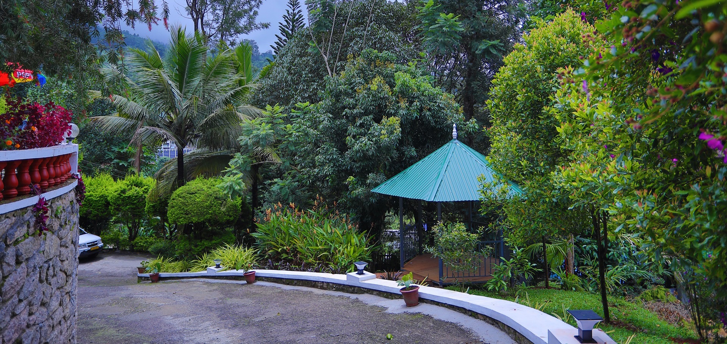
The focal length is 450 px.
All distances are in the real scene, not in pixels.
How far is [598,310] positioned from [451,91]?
15.4m

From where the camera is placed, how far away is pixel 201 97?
14.9 metres

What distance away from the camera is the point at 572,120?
5.26 meters

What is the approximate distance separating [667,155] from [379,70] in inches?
423

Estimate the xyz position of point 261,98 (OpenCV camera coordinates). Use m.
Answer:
(-4.22, -3.04, 18.47)

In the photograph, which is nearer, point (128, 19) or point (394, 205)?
point (128, 19)

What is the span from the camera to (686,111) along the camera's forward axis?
7.97ft

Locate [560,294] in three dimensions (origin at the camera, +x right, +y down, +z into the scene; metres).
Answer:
(3.42, 2.12, 7.74)

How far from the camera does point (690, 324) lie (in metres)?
4.65

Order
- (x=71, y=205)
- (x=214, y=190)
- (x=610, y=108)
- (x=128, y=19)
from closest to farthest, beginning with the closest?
1. (x=610, y=108)
2. (x=71, y=205)
3. (x=128, y=19)
4. (x=214, y=190)

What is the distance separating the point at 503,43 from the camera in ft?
60.2

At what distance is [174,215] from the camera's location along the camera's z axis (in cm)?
1309

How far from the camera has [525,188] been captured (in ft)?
22.1

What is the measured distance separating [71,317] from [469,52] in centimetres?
1747

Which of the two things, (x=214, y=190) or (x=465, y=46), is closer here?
(x=214, y=190)

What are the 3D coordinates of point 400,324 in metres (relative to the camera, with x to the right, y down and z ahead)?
(0.51, 2.10, 6.12)

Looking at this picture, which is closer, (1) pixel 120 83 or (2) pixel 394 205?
(1) pixel 120 83

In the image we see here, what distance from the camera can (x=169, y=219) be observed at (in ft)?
43.9

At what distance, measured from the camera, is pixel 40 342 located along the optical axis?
13.9ft

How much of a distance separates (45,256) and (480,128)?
54.8ft

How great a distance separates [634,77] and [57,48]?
25.7 feet

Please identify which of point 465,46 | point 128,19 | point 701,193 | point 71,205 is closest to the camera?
point 701,193

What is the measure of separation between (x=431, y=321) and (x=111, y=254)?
683 inches
